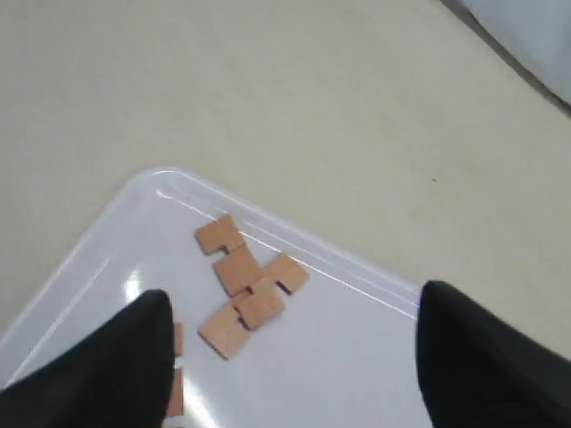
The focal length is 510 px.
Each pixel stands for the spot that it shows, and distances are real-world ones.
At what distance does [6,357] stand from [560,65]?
1.528ft

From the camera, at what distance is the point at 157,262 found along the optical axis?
0.326m

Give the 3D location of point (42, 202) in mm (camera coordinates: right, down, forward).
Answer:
(-157, -7, 330)

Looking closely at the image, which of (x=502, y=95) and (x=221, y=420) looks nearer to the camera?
(x=221, y=420)

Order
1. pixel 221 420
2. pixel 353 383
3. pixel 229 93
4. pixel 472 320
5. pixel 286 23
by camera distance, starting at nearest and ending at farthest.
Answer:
1. pixel 472 320
2. pixel 221 420
3. pixel 353 383
4. pixel 229 93
5. pixel 286 23

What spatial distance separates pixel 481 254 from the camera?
38.2cm

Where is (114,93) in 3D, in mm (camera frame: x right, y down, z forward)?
(-129, -91, 384)

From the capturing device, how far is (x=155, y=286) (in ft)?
1.043

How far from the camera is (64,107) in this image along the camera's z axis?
14.51 inches

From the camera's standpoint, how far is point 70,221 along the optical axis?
32.8cm

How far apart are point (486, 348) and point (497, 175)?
369mm

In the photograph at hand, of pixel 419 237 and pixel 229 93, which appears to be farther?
pixel 229 93

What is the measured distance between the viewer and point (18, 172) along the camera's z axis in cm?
33.7

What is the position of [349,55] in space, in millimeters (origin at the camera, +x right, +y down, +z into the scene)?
(58, -143, 461)

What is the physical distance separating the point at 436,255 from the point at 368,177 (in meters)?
0.077

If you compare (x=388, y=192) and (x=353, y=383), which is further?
(x=388, y=192)

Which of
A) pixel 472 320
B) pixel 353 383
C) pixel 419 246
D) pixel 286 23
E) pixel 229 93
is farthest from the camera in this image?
pixel 286 23

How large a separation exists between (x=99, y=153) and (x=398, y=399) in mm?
254

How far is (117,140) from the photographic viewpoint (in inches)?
14.37

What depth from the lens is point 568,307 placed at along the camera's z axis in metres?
0.373

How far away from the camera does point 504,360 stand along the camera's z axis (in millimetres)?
82

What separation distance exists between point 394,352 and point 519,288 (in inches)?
4.42

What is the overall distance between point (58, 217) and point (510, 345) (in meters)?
0.303
